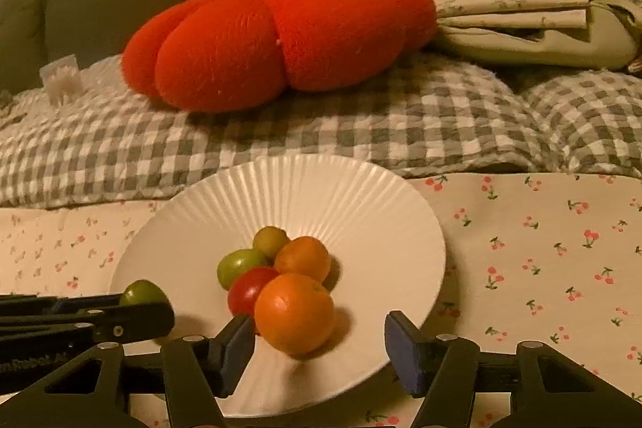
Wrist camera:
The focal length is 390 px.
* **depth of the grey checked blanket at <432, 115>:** 33.9 cm
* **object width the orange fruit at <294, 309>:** 4.2 cm
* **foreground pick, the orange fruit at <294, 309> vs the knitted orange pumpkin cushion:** the orange fruit
